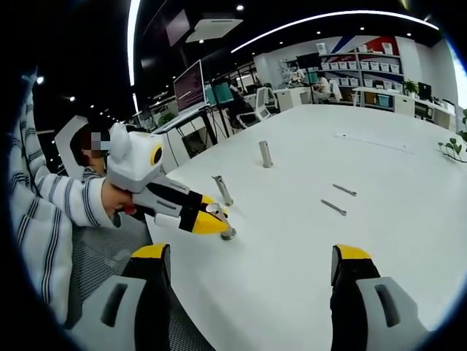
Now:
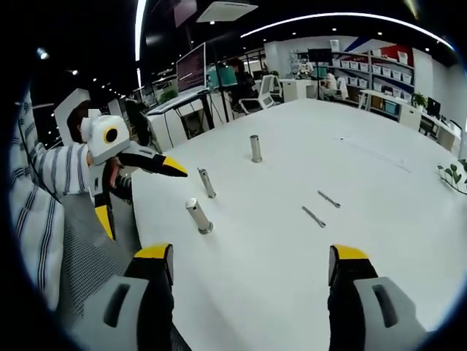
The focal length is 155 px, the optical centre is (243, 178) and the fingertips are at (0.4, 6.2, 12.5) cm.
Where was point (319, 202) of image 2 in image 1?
[336, 193]
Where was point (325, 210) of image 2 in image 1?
[343, 200]
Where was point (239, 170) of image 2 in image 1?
[252, 175]
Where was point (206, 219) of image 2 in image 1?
[228, 225]
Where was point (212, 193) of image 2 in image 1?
[230, 200]
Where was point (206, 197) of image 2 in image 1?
[224, 205]
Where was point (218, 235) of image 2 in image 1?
[242, 240]
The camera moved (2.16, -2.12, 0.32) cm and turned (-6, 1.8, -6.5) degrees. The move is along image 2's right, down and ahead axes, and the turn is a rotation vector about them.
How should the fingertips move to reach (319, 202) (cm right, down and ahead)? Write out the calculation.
Match in image 1: (336, 193)
Lens distortion: too large to triangulate
Estimated depth ≈ 24.5 cm
Right of the camera ≈ 13.3 cm
Down from the camera ≈ 4.1 cm
Offset = (right, down, depth) − fingertips = (13.3, 4.1, 24.5) − (0.4, 6.2, 12.5) = (12.9, -2.1, 12.0) cm
Would closing now pinch that exact spot? no
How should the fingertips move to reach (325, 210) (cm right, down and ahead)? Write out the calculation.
Match in image 1: (343, 200)
Lens distortion: too large to triangulate
Estimated depth ≈ 22.8 cm
Right of the camera ≈ 13.5 cm
Down from the camera ≈ 5.3 cm
Offset = (right, down, depth) − fingertips = (13.5, 5.3, 22.8) − (0.4, 6.2, 12.5) = (13.1, -0.9, 10.3) cm
Would closing now pinch that exact spot? no
